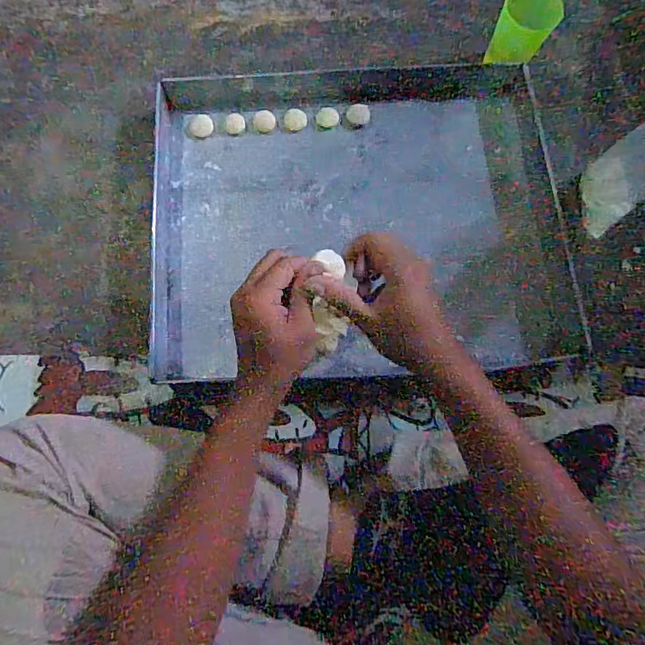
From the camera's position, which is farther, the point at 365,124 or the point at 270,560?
the point at 365,124

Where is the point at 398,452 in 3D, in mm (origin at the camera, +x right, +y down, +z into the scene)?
(84, 142, 531)

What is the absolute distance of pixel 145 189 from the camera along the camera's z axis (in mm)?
632

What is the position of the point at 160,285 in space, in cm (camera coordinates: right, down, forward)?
(-20.7, -4.8, 60.4)

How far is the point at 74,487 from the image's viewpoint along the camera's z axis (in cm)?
41.9

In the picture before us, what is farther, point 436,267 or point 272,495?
point 436,267

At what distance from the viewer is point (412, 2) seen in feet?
2.312

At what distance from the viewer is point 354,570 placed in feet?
1.451

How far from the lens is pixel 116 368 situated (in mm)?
598

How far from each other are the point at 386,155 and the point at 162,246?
33.0 centimetres

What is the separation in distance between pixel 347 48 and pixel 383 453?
1.882 feet

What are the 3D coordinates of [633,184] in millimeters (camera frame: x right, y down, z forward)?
(374, -166, 562)

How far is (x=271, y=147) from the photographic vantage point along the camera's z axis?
0.659 m

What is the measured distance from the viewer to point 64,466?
422 mm

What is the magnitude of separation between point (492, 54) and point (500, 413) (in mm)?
483

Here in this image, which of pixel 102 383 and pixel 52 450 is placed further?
pixel 102 383

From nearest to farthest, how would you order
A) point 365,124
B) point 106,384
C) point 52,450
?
point 52,450, point 106,384, point 365,124

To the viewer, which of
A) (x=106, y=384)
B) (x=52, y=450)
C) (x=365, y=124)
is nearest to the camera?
(x=52, y=450)

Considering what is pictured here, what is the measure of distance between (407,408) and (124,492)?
306 millimetres

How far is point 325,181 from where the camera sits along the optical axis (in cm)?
64.7

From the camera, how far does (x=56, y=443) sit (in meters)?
0.429

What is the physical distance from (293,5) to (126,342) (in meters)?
0.569

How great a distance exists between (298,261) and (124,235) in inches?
13.00
